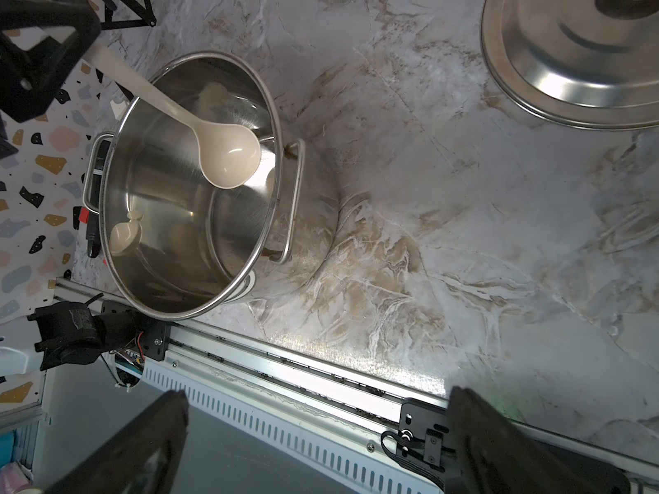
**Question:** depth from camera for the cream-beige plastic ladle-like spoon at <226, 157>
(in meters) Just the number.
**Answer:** 0.319

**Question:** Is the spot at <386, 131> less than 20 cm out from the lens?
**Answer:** Nope.

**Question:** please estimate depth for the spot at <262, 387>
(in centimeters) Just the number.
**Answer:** 41.6

